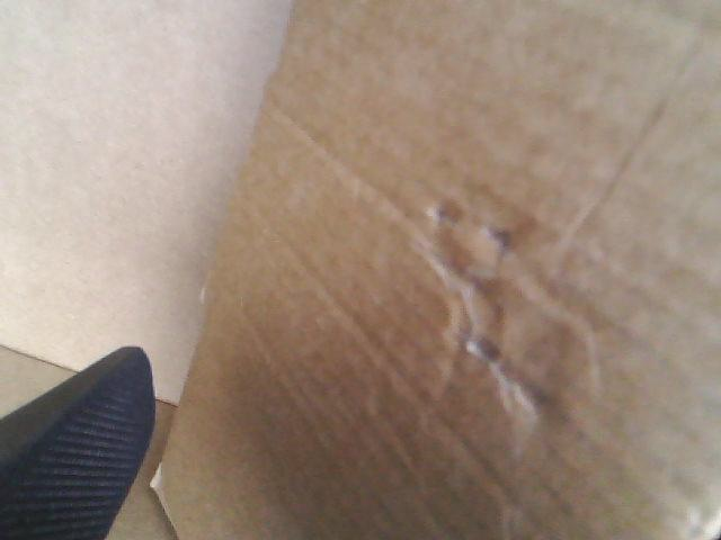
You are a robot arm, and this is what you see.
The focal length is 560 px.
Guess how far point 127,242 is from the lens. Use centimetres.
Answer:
17.1cm
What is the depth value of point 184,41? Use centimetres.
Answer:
15.4cm
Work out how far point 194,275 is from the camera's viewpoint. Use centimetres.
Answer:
17.3cm
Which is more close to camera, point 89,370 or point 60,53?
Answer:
point 89,370
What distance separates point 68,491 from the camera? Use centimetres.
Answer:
9.0cm
